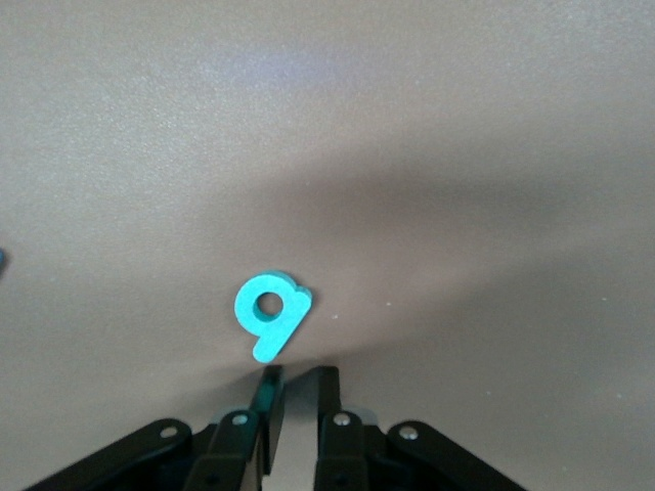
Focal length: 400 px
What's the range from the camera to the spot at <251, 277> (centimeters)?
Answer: 14.8 centimeters
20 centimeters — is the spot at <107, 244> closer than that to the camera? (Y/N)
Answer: Y
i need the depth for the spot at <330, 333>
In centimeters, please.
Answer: 15.3 centimeters
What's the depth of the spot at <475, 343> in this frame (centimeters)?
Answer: 15.4 centimeters
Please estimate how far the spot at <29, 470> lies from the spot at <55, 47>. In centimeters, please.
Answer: 16.8 centimeters
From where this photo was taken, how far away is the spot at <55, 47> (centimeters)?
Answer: 13.2 centimeters
